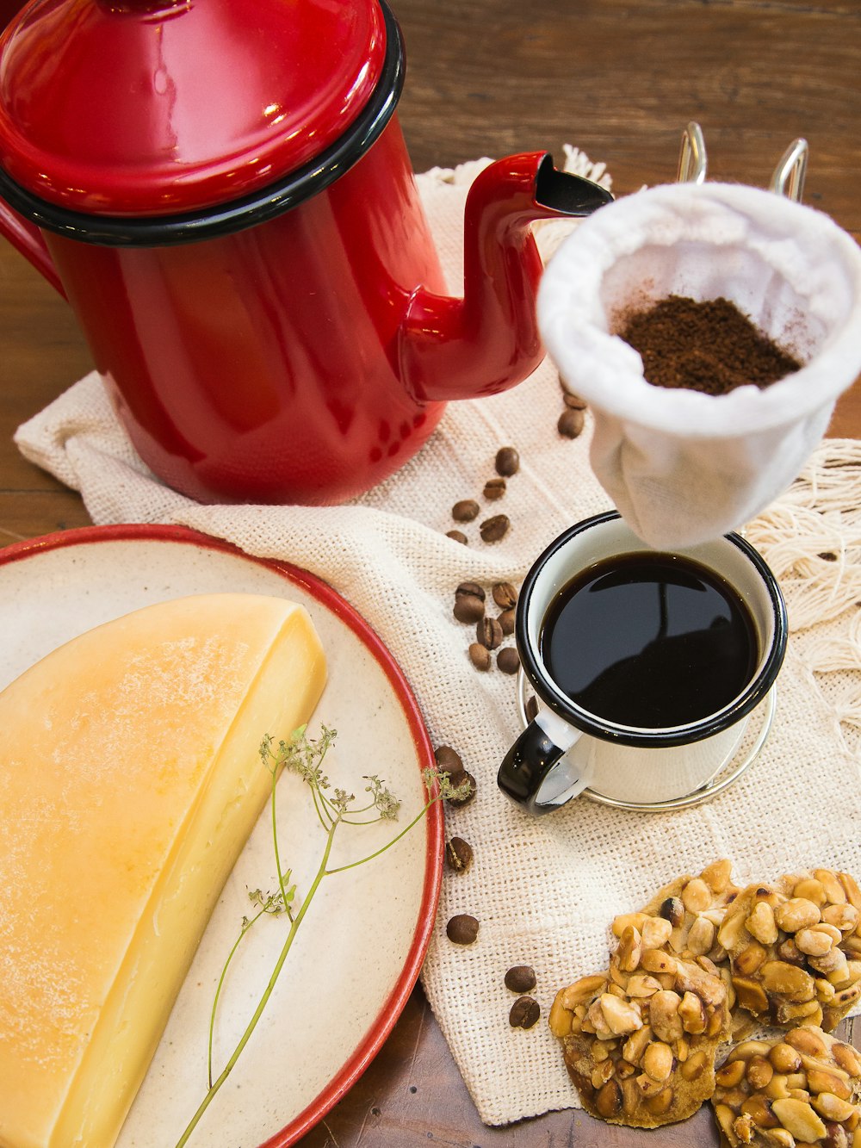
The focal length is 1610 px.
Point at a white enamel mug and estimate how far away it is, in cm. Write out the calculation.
Position in the image: (612, 744)
Opposite edges: (541, 813), (736, 535)
Size in pixels = sqrt((736 - 541)^2 + (813 - 535)^2) = 340 px
Actual size ≈ 10.1 cm
Distance from the camera = focal length * actual size / size in pixels = 1610 * 10.1 / 340 = 47.8 cm
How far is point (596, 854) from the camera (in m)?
0.51
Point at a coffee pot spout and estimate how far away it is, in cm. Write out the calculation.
Position in the image: (492, 285)
Opposite edges: (436, 400), (550, 156)
Size in pixels = sqrt((550 - 436)^2 + (400 - 156)^2) = 269 px
Actual size ≈ 8.3 cm
Distance from the camera = focal length * actual size / size in pixels = 1610 * 8.3 / 269 = 49.7 cm
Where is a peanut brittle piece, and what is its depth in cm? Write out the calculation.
Position in the image: (642, 1033)
Opposite edges: (619, 1123), (663, 951)
Size in pixels = sqrt((663 - 619)^2 + (1123 - 951)^2) = 178 px
Actual size ≈ 5.2 cm
Distance from the camera = focal length * actual size / size in pixels = 1610 * 5.2 / 178 = 47.0 cm
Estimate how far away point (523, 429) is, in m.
0.60
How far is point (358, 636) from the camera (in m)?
0.53
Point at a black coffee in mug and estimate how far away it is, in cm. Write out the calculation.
Position in the image: (650, 641)
Opposite edges: (540, 634), (758, 650)
Size in pixels = sqrt((758 - 540)^2 + (650 - 634)^2) = 219 px
Actual size ≈ 6.6 cm
Distance from the camera = focal length * actual size / size in pixels = 1610 * 6.6 / 219 = 48.5 cm
